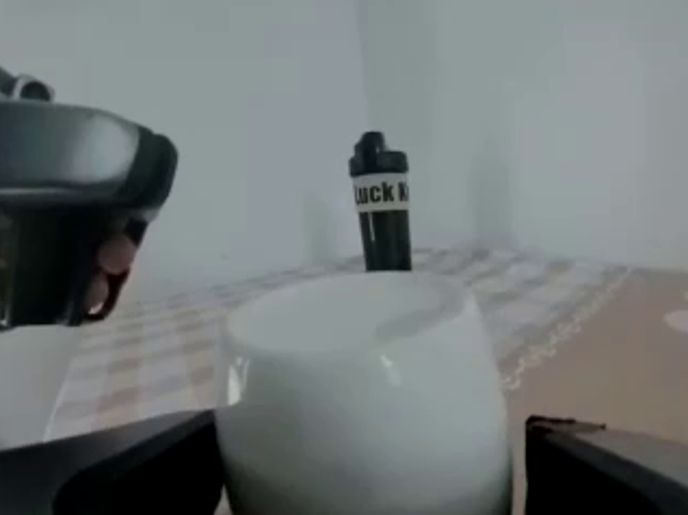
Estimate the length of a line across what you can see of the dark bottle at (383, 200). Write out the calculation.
Physical span ≈ 7.3 cm
Endpoints: (356, 202), (408, 200)
Apparent span = √((408 − 356)² + (202 − 200)²) = 52 px
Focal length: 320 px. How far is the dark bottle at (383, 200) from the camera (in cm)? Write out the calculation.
Distance from the camera = focal length × physical span / apparent span = 320 × 7.3 / 52 = 44.9 cm
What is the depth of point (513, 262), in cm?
47.5
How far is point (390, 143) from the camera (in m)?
0.757
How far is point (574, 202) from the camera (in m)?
0.446
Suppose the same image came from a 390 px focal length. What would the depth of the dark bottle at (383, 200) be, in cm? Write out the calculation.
Distance from the camera = focal length × physical span / apparent span = 390 × 7.3 / 52 = 54.8 cm
